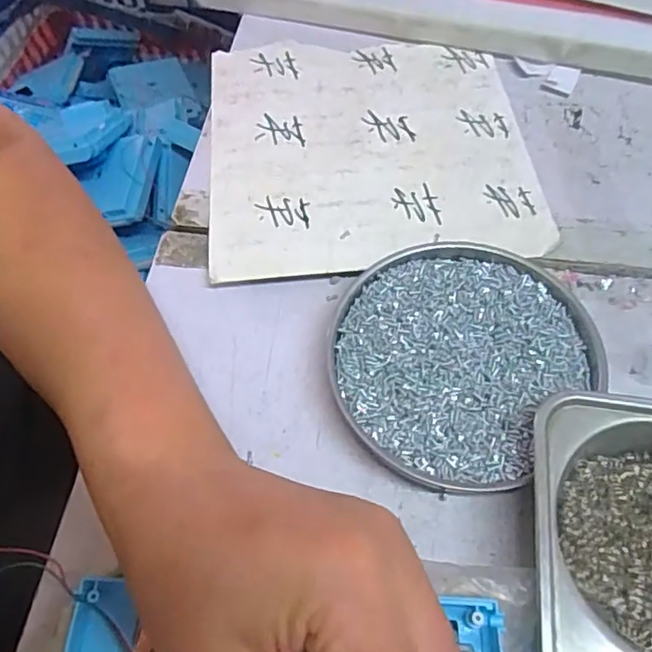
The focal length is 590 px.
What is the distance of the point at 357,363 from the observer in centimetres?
31.4

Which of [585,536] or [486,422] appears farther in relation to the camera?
[486,422]

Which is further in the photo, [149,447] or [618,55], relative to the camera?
[618,55]

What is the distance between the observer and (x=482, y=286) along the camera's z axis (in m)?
0.33

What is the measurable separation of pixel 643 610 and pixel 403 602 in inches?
5.76

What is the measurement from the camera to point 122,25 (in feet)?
3.66

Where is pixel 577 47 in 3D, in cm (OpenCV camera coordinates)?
(17.7, -19.7, 42.2)

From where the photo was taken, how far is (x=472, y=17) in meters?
0.44

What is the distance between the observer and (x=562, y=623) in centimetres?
23.0

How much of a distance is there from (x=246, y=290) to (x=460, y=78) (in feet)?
0.76

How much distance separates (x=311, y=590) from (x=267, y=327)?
200 mm

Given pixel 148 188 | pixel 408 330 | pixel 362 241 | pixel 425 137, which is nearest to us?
pixel 408 330

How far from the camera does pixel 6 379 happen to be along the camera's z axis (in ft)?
1.41

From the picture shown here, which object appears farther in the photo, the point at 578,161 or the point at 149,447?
the point at 578,161

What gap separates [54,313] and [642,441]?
266 millimetres

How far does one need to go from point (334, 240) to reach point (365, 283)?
4.5 centimetres

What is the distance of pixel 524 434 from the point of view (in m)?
0.29

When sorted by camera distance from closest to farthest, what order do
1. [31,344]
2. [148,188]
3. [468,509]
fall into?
[31,344] < [468,509] < [148,188]

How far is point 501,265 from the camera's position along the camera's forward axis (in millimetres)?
334

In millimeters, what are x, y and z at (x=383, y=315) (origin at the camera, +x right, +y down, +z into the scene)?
(31, -6, 322)

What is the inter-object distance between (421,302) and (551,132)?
0.18 meters

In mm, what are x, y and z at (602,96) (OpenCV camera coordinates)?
(198, -164, 427)

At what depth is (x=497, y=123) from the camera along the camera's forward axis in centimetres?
41.1
